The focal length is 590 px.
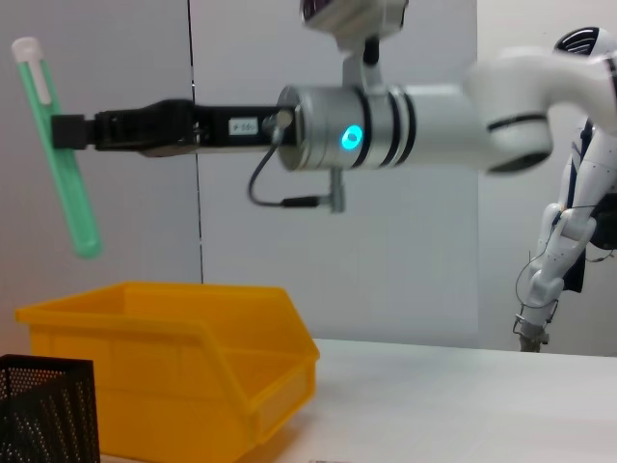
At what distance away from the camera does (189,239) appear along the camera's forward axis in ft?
2.80

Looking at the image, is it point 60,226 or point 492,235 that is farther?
point 492,235

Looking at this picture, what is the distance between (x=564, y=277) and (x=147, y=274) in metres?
1.50

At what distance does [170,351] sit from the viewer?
0.44 meters

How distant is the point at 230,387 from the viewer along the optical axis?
417 mm

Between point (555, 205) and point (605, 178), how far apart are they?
33.0 centimetres

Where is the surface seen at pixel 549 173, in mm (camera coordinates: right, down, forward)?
(987, -243, 2360)

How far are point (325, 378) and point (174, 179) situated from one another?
0.35 meters

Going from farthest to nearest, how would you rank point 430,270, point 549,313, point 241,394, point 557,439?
point 549,313 > point 430,270 > point 557,439 > point 241,394

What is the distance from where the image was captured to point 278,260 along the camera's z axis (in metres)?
0.85

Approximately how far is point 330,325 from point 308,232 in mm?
135

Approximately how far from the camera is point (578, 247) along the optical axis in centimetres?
173.1

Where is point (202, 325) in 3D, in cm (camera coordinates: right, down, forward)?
(-7.1, 6.5, 41.8)

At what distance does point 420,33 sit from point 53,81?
17.84 inches

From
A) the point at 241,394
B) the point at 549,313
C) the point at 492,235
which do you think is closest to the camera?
the point at 241,394

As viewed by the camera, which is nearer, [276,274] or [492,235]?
[276,274]

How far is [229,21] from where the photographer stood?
84.5 centimetres

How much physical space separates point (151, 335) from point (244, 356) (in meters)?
0.14

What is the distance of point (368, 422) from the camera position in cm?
53.3

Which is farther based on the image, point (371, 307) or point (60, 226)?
point (371, 307)

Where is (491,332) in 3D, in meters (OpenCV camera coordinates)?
(0.795, 0.413, 2.486)

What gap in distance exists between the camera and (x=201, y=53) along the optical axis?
860mm

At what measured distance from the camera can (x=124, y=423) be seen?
1.522 feet
